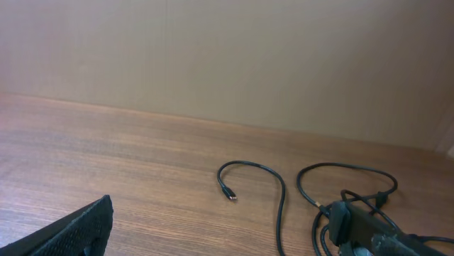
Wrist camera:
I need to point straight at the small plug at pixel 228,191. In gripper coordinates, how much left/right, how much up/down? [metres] right: 0.004 metres, down: 0.182 metres
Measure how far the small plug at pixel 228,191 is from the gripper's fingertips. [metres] 0.292 metres
